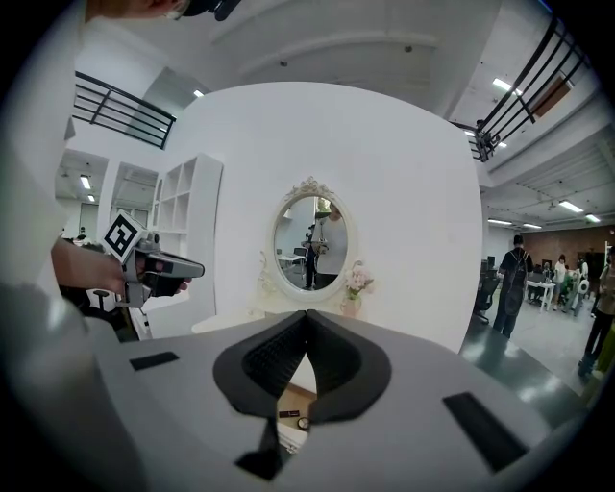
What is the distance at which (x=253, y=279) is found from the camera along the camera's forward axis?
3.123 feet

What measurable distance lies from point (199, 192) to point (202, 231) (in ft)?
1.010

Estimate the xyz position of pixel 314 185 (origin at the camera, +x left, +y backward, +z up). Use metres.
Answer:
(-0.028, -0.773, 0.323)

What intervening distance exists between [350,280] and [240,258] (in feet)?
2.576

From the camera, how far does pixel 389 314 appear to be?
0.661m

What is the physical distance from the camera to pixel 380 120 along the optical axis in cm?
66.9

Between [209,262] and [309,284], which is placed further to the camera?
[209,262]

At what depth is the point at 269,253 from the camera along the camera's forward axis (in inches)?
35.06

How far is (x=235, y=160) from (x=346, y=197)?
0.972m

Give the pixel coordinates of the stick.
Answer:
[287,415]

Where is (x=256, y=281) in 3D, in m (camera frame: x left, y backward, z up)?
(0.364, -0.941, -0.251)

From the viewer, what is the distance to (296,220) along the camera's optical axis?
0.862 m

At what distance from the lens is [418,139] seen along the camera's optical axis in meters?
0.607

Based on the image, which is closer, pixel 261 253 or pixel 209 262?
pixel 261 253

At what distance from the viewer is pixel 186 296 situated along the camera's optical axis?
89.8 cm

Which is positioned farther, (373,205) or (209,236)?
(209,236)

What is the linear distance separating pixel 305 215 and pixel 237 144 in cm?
94.0

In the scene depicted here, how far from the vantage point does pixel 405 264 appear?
0.644 metres
